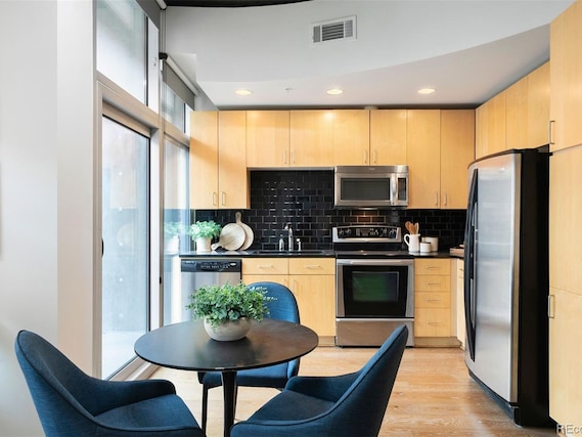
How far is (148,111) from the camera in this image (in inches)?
123

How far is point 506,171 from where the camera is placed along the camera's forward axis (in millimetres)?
2454

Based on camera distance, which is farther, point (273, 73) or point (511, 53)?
point (273, 73)

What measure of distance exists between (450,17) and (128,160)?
2.55 m

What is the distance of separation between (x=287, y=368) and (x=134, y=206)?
1.79m

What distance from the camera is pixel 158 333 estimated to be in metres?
1.88

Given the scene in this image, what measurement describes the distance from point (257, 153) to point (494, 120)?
90.3 inches

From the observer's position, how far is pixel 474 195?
2905 millimetres

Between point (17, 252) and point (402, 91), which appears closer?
point (17, 252)

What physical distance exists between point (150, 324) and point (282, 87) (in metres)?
2.37

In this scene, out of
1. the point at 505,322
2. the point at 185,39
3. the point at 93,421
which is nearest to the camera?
the point at 93,421

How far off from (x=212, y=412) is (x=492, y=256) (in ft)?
6.83

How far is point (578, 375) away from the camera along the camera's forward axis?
6.69 ft

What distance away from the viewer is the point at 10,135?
1.96m

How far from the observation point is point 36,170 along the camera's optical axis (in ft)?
6.46

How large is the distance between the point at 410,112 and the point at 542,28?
1733mm

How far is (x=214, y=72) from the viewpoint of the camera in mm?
3461

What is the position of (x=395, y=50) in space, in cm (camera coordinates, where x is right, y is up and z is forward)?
(80, 129, 310)

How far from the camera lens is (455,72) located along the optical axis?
3227mm

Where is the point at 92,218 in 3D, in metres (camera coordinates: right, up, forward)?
(-1.13, 0.00, 2.32)

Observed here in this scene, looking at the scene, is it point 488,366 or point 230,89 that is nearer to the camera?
point 488,366

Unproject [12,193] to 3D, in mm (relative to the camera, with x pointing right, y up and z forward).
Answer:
(-1336, 118, 1962)

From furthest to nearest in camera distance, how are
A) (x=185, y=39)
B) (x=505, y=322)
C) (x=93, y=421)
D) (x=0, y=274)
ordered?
(x=185, y=39) → (x=505, y=322) → (x=0, y=274) → (x=93, y=421)
